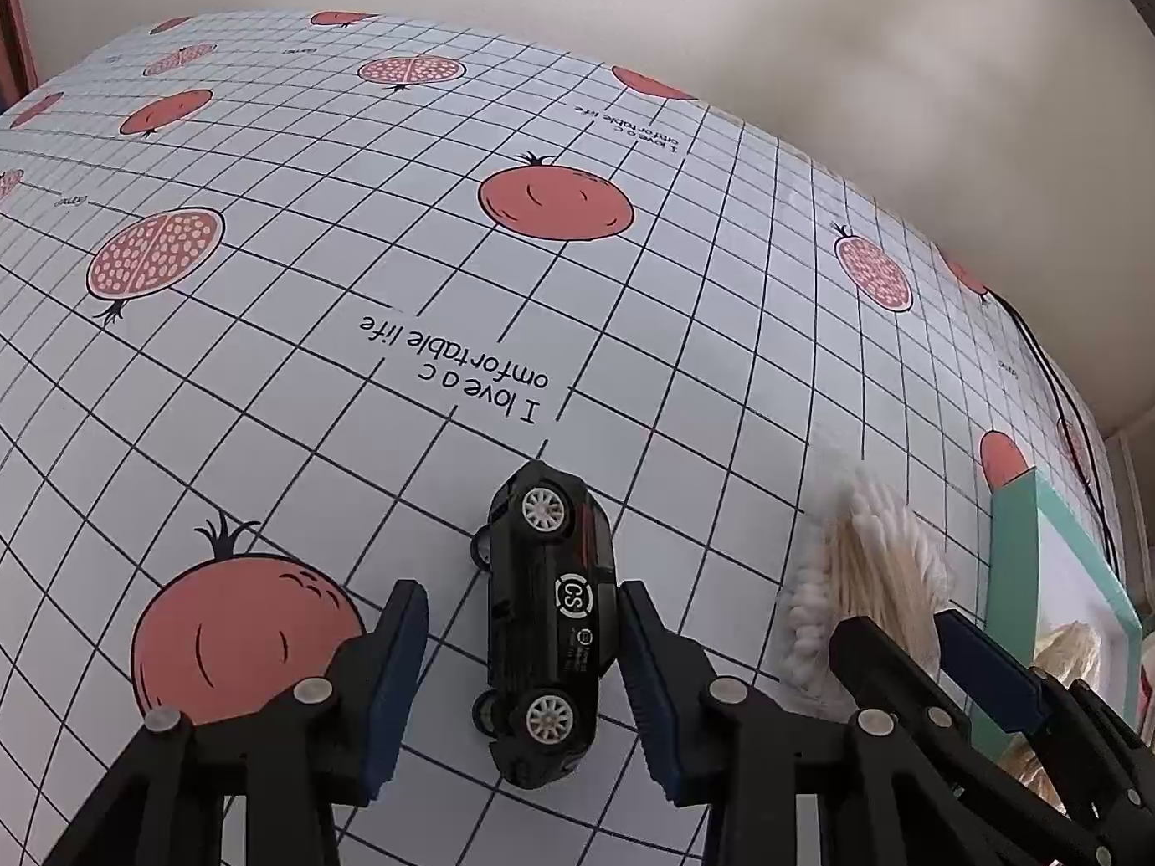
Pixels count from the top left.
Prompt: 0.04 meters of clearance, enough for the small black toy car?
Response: yes

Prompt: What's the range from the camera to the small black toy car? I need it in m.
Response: 0.109 meters

